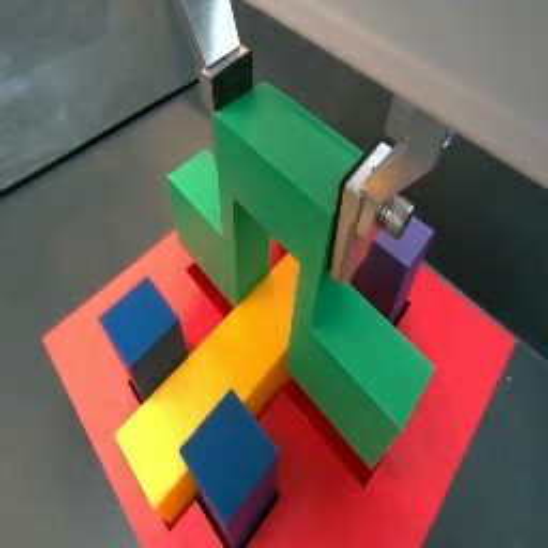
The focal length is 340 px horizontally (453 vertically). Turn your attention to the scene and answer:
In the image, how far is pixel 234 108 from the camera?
0.473 ft

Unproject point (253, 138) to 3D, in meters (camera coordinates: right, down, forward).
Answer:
(-0.006, -0.041, 0.135)

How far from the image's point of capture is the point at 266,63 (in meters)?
0.396

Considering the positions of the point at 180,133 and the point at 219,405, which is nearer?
the point at 219,405

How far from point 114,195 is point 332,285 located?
0.302 m

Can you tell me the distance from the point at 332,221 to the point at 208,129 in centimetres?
35.4

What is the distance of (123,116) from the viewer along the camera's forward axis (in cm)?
43.4

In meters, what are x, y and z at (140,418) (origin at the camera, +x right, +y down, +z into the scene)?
(-0.066, 0.056, 0.172)

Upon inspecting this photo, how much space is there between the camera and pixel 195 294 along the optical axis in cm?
24.4

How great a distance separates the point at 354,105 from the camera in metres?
0.335

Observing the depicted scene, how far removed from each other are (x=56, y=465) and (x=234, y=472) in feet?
0.588

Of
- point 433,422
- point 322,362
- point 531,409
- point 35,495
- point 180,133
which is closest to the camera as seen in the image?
point 322,362

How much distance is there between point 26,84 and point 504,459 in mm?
544

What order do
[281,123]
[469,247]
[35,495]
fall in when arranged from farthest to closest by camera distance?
[469,247] > [35,495] > [281,123]

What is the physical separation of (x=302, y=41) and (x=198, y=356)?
0.282 m

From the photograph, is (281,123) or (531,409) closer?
(281,123)

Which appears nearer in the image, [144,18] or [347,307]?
[347,307]

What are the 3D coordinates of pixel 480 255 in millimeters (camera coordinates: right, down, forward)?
(186, -12, 289)

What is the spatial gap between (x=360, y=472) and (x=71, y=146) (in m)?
0.412

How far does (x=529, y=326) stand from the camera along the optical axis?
279 mm

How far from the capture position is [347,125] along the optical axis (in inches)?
13.74

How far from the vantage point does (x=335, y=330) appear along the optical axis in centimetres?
16.0

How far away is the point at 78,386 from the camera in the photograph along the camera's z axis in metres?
0.210
